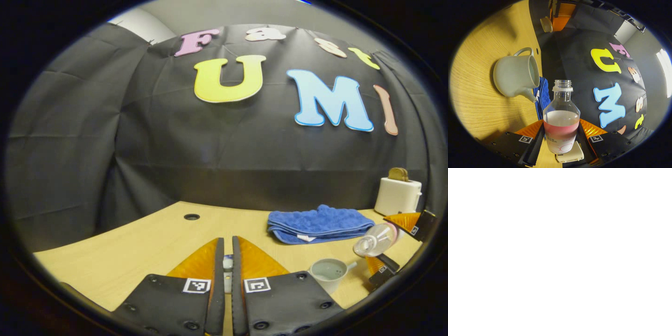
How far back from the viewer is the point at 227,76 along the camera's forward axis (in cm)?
58.5

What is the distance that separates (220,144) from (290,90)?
41.0 cm

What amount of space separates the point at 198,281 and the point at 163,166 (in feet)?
2.246

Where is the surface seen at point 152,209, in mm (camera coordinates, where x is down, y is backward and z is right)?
(253, -723, -393)

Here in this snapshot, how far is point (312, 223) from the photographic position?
368 millimetres

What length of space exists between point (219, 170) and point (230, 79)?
481 mm

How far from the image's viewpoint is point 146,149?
0.693 metres

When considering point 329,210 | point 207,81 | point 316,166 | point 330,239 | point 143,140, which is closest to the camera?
point 330,239

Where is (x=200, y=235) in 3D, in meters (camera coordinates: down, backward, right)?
(0.215, -0.376, -0.068)

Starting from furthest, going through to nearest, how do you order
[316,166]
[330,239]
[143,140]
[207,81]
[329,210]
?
[143,140]
[207,81]
[316,166]
[329,210]
[330,239]

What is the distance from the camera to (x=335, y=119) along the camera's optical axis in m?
0.462

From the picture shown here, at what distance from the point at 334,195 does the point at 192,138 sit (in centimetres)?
67.2

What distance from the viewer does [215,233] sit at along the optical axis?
39.8 centimetres

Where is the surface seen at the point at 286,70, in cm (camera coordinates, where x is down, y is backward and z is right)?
(-52.2, -51.5, 28.9)

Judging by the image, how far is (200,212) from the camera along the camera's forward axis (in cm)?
57.3

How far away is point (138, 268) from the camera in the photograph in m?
0.189

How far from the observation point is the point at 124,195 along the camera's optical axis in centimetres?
75.3

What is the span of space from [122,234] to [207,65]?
89.6cm

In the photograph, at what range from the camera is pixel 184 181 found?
0.678 m

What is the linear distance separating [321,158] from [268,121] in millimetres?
267

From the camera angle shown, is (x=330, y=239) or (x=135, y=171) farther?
(x=135, y=171)

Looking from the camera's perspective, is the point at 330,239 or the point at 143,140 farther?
the point at 143,140

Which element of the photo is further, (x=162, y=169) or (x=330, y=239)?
(x=162, y=169)
